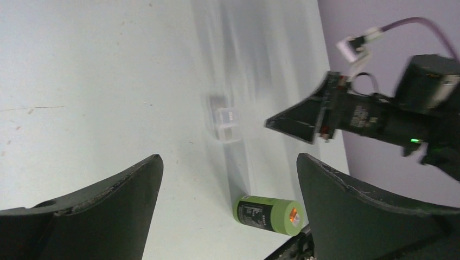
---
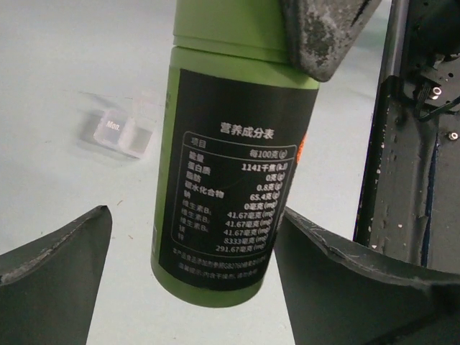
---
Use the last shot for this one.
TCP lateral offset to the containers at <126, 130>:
left 7 centimetres
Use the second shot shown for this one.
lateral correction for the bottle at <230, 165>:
right
